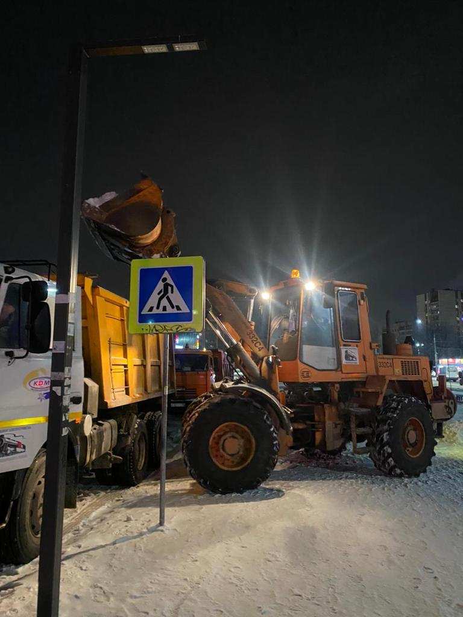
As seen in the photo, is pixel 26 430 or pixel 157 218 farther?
pixel 157 218

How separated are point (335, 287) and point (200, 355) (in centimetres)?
868

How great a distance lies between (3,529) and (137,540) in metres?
1.29

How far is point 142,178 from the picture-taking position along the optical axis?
19.6ft

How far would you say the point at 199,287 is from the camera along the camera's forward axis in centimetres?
495

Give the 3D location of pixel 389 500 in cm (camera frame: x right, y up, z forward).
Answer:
(217, -264, 603)

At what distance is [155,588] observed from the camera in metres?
3.58

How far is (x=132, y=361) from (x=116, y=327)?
88cm

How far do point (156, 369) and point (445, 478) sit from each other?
230 inches

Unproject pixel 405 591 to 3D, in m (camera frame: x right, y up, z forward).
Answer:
(1.43, -2.33, 3.62)

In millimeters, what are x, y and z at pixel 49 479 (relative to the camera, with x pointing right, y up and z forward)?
(-1228, -1155, 2967)

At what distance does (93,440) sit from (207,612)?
3228 mm

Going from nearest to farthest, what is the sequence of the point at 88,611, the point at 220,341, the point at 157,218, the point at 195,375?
the point at 88,611 < the point at 157,218 < the point at 220,341 < the point at 195,375

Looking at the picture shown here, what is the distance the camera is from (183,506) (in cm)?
564

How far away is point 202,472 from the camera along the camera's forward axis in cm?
627

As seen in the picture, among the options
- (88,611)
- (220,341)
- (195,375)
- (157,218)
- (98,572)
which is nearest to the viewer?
(88,611)

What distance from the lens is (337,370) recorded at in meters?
8.27

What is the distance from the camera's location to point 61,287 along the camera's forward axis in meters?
3.16

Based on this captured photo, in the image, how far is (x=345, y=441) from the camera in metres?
8.73

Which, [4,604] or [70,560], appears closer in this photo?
[4,604]

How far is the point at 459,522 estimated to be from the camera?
5.24 metres

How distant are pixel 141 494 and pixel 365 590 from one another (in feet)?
13.3
